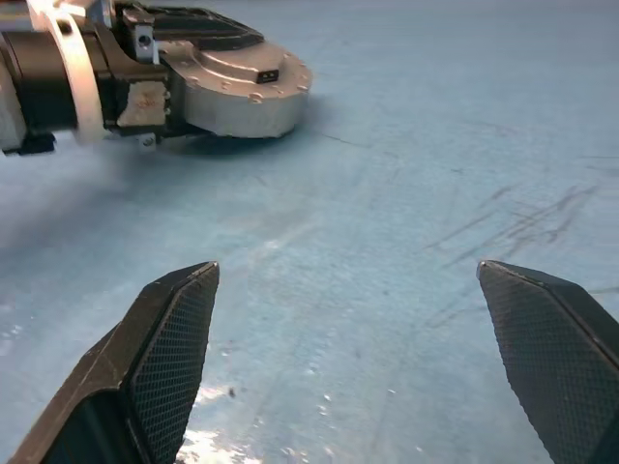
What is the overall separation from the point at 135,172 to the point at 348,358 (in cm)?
18.4

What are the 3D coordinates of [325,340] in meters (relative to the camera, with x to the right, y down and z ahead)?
(0.008, 0.040, 0.143)

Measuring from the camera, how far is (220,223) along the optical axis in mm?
199

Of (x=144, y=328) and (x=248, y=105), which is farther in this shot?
(x=248, y=105)

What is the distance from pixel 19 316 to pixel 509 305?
193 millimetres

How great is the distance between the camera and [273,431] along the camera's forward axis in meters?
0.12

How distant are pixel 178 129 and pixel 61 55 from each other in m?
0.07

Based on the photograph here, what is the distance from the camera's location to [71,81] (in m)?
0.19

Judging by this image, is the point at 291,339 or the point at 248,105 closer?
the point at 291,339

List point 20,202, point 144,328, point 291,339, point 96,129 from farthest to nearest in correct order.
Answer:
1. point 20,202
2. point 96,129
3. point 291,339
4. point 144,328

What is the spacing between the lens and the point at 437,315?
0.473 ft

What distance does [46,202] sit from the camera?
232 millimetres

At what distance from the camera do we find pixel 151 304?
0.248ft

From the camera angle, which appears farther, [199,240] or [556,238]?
[199,240]

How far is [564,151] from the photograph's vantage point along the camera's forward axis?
205 mm

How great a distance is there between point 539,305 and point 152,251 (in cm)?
16.7

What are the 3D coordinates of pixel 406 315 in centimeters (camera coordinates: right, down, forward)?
(3.9, 3.2, 14.6)

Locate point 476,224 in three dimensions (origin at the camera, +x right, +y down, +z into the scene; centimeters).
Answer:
(7.9, -0.4, 17.5)

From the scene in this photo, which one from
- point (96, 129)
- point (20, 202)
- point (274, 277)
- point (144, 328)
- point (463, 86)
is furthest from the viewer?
point (463, 86)

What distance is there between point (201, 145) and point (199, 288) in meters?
0.19

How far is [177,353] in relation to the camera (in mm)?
76

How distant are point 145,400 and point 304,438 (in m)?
0.07

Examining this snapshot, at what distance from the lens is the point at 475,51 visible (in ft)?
1.04
